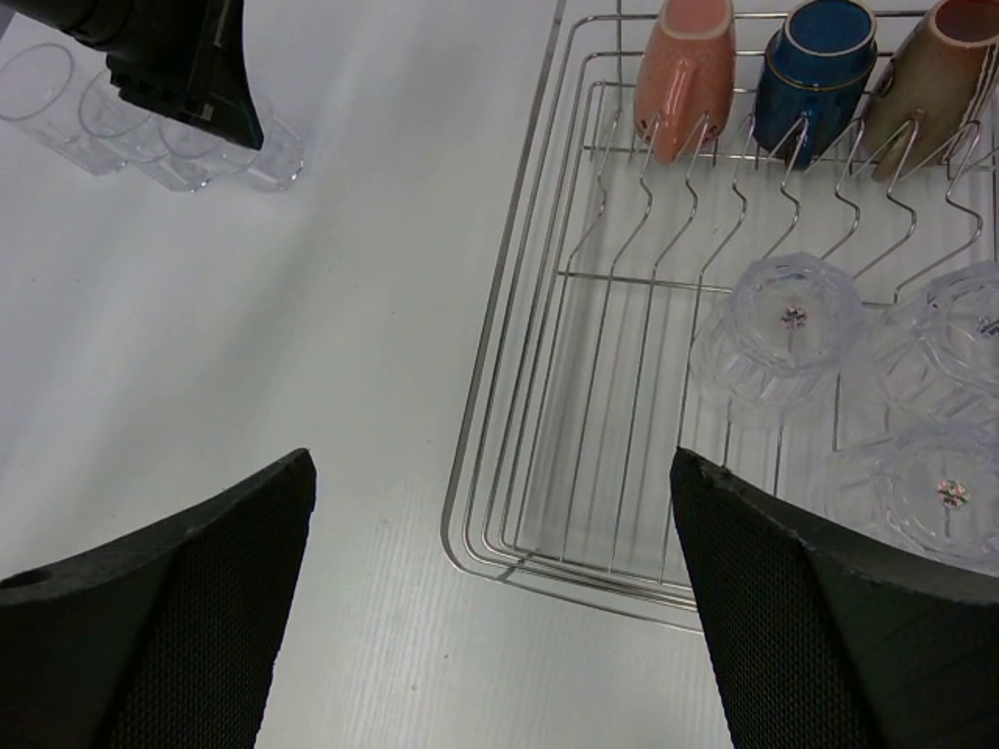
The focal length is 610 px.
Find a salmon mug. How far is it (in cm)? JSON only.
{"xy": [689, 63], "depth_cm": 37.4}
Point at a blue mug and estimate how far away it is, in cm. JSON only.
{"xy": [820, 61], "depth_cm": 35.6}
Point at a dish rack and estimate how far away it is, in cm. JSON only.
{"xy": [622, 245], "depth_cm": 45.8}
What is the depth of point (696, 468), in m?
0.13
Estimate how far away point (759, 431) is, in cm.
39.8
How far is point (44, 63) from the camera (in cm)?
53.8
